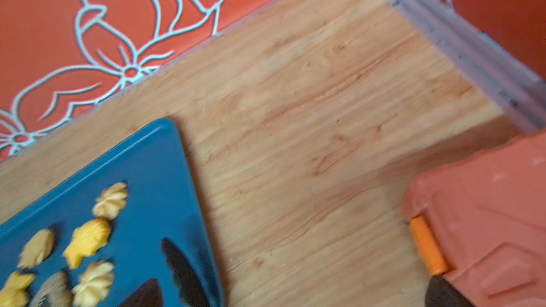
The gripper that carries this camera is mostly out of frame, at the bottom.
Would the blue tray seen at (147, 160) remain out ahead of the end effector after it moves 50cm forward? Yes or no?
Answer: no
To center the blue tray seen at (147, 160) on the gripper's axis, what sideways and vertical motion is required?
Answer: You'd move 198mm left and 103mm down.
